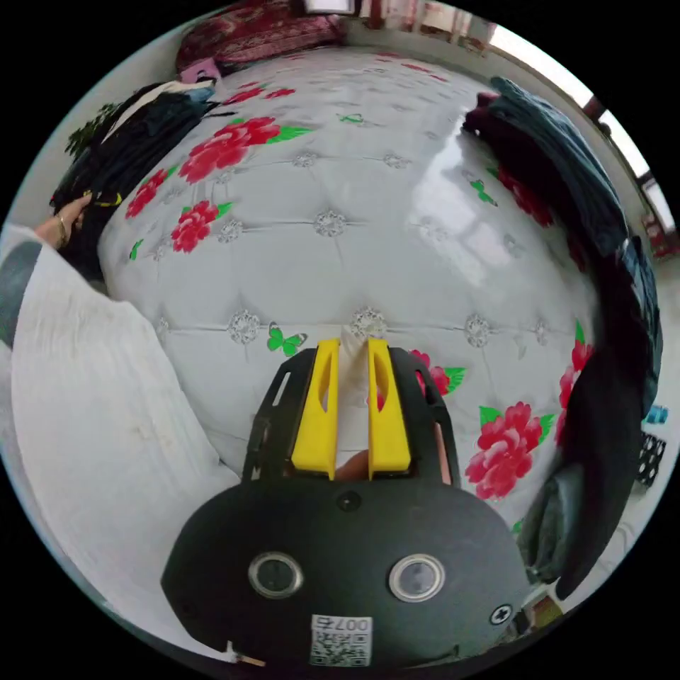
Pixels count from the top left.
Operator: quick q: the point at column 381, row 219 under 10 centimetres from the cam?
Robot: No.
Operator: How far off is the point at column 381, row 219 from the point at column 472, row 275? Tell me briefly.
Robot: Around 11.2 centimetres.
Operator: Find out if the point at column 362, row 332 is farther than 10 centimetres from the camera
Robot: Yes.
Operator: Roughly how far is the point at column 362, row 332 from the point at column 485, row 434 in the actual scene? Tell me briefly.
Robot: roughly 17.4 centimetres
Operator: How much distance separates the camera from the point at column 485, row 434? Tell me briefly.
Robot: Depth: 16.9 centimetres.
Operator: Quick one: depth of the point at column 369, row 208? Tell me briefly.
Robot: 17.9 centimetres from the camera.
